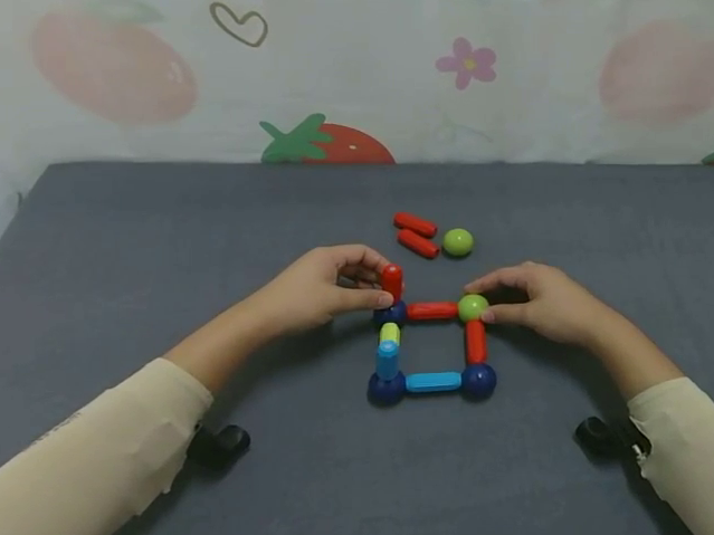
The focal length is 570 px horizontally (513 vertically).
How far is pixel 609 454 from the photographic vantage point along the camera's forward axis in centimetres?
49.9

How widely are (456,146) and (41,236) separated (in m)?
0.484

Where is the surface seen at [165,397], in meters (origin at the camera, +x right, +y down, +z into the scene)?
(-0.131, 0.102, 0.471)

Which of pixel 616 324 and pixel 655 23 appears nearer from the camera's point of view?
pixel 616 324

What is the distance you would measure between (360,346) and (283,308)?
115 millimetres

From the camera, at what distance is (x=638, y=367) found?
0.466 m

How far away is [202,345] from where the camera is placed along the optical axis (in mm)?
503

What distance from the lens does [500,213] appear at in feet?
2.339

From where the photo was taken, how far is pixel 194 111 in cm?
73.0

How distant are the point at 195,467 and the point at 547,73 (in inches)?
22.12

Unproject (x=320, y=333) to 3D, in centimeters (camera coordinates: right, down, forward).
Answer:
(-3.3, 7.3, 61.7)

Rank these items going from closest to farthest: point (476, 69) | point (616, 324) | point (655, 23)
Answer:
point (616, 324) < point (655, 23) < point (476, 69)

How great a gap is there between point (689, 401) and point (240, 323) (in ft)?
1.226

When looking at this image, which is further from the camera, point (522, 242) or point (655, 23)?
point (522, 242)

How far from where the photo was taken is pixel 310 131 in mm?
735

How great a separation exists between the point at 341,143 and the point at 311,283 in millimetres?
280

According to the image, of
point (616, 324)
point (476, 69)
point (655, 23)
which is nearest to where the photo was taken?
point (616, 324)

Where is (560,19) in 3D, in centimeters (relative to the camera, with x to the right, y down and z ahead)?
(21.3, -29.7, 56.6)

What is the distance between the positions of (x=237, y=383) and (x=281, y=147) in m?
0.336

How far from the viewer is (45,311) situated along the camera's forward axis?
0.654 m

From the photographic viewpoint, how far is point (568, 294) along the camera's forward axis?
0.518 m

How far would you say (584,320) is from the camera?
501mm
